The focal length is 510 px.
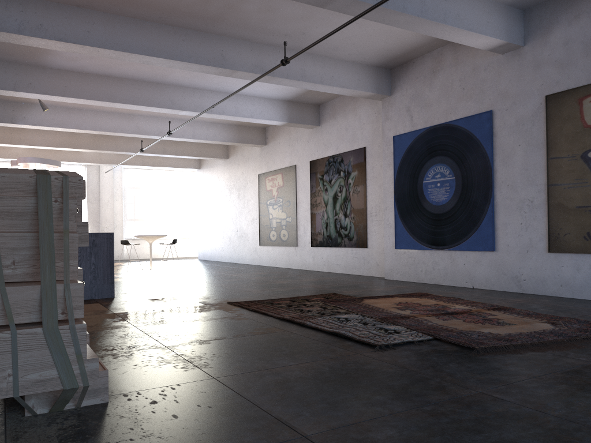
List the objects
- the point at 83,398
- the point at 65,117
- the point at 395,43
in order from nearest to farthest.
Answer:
the point at 83,398 < the point at 395,43 < the point at 65,117

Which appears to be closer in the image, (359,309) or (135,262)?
(359,309)

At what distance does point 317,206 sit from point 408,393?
9.67m

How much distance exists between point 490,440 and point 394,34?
23.1 feet

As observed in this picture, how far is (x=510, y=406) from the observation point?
2554 millimetres

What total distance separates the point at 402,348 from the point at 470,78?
5563 mm

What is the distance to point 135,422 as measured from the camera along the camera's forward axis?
242 centimetres

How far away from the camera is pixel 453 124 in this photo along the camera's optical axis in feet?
27.2

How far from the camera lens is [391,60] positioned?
30.0 feet

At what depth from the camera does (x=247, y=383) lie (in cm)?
302

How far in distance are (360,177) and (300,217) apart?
2.70 metres

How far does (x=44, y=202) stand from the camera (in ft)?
8.52

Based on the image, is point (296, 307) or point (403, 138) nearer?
point (296, 307)

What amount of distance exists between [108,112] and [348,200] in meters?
6.30

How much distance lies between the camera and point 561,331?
14.0ft

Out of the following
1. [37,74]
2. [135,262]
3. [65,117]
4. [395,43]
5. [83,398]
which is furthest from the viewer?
[135,262]

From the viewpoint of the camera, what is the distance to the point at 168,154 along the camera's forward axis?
16094 millimetres

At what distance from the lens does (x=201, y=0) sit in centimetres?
669

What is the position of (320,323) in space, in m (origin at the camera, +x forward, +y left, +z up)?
(4.84, -0.03, -0.86)

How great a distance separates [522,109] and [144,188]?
57.3ft

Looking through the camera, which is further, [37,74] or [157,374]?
[37,74]

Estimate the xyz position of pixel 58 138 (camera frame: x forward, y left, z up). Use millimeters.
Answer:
(14465, 7340, 2660)

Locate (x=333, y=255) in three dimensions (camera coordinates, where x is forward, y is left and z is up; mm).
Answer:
(11772, -370, -520)
